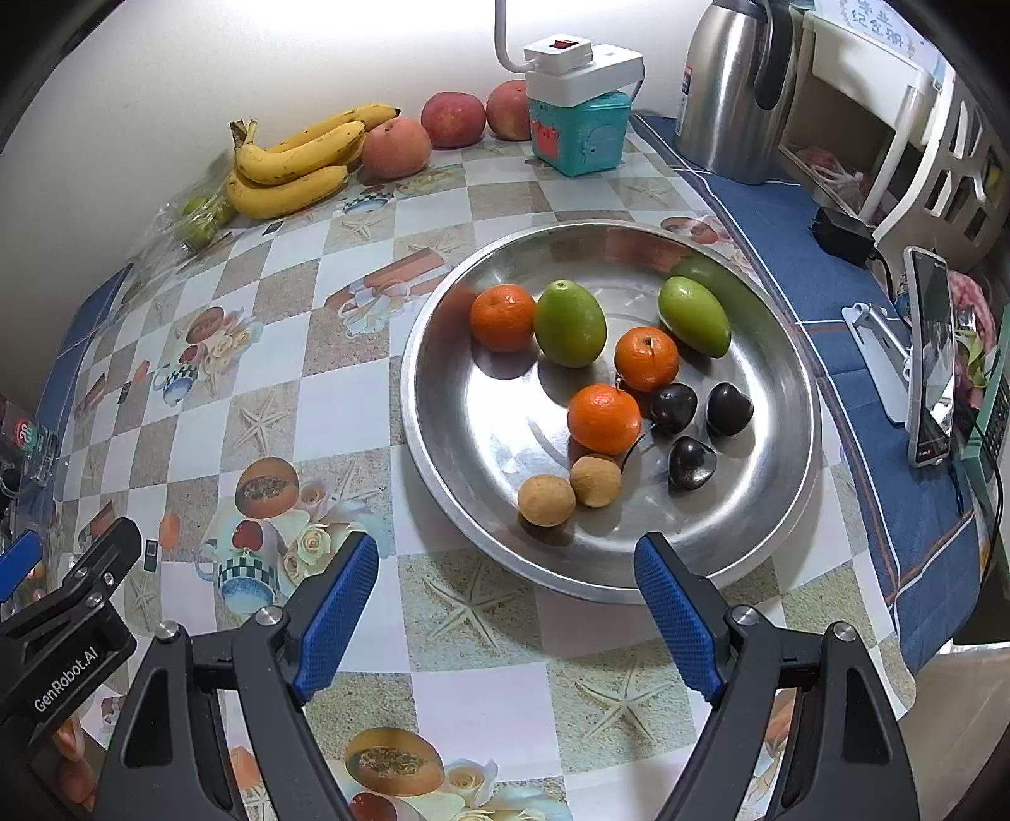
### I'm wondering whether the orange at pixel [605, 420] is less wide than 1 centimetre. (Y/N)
N

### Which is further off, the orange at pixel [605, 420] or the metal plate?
metal plate

